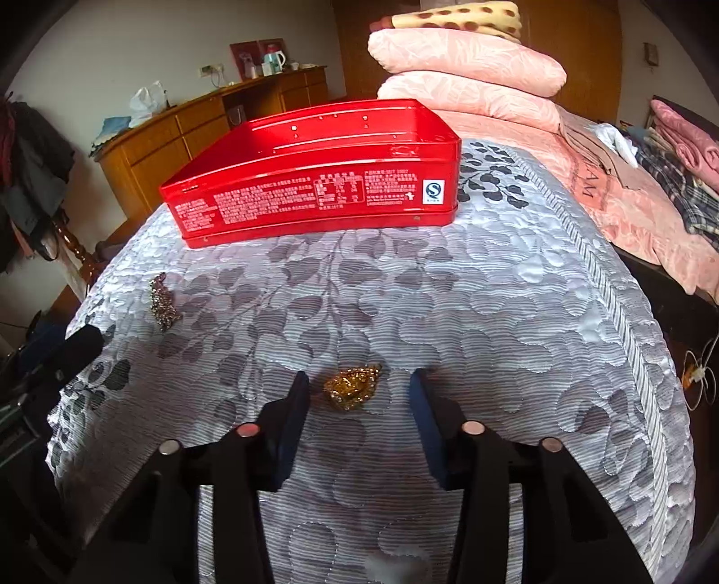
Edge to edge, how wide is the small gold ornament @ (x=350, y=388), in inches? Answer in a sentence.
The true width of the small gold ornament @ (x=350, y=388) is 0.7 inches.
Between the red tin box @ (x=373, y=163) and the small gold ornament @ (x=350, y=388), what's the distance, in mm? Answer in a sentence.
The distance of the red tin box @ (x=373, y=163) from the small gold ornament @ (x=350, y=388) is about 140 millimeters.
